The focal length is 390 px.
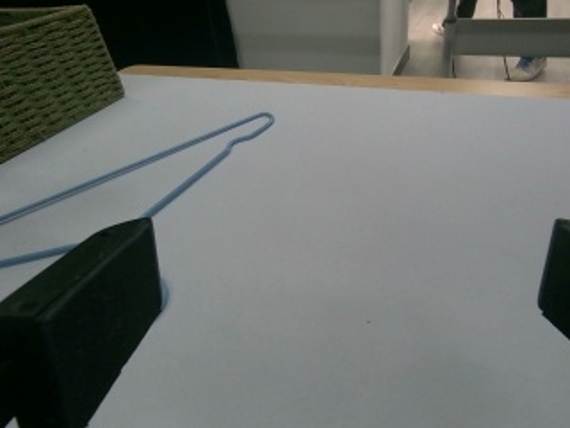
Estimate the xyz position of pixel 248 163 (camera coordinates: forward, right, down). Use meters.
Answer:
(0.373, -0.034, -0.048)

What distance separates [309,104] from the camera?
460mm

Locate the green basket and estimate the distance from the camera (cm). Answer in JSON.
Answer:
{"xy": [15, 72], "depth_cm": 44.3}

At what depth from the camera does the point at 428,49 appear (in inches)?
96.66

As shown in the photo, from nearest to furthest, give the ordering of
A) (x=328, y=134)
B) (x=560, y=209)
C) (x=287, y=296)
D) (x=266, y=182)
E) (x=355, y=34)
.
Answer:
(x=287, y=296), (x=560, y=209), (x=266, y=182), (x=328, y=134), (x=355, y=34)

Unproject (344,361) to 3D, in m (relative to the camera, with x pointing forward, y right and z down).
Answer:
(0.202, 0.032, 0.077)

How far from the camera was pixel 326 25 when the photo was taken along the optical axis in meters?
1.739

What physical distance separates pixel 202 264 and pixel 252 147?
0.162m

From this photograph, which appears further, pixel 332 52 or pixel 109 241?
pixel 332 52

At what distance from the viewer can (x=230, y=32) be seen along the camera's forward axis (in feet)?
6.130

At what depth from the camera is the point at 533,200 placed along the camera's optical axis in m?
0.275

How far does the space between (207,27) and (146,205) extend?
1.417m

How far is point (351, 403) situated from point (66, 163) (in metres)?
0.385

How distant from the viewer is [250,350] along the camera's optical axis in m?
0.216

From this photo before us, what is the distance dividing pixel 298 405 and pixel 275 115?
334 mm

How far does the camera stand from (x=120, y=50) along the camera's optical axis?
1.415 m

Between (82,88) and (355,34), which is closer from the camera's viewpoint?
(82,88)

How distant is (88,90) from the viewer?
51.4 centimetres
